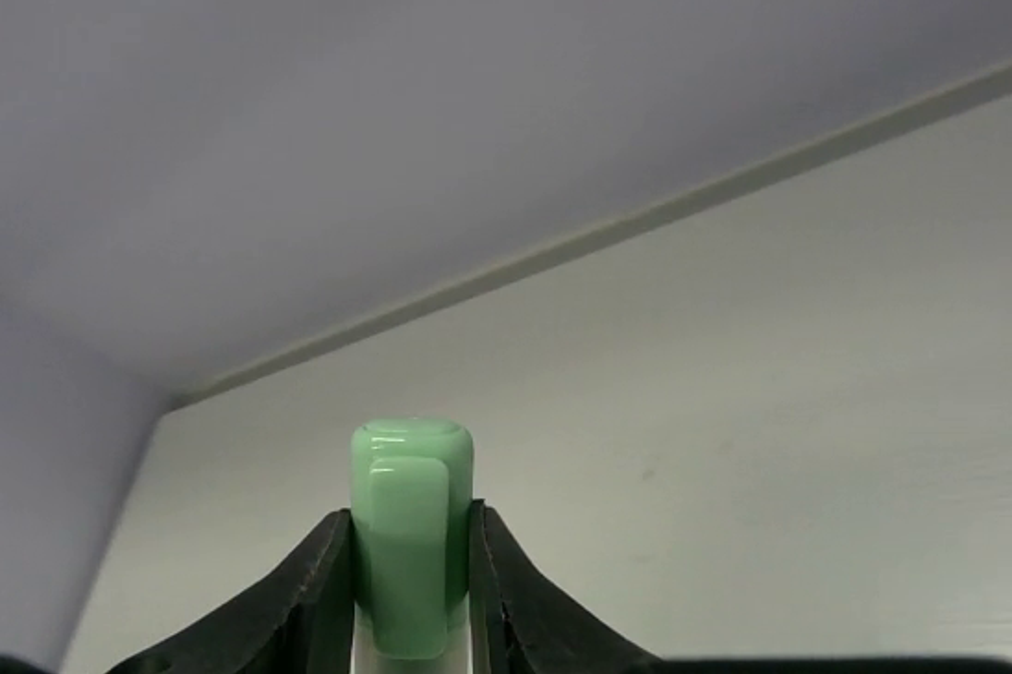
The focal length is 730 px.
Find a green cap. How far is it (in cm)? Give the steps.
Location: (412, 462)
Opposite edges: (411, 420), (411, 658)
Span in the image = 658 - 420 = 238 px
True span ≈ 4.6 cm
Depth = focal length * true span / span in the image = 730 * 4.6 / 238 = 14.1 cm
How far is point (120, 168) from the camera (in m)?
0.61
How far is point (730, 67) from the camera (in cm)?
43.7
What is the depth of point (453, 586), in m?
0.14
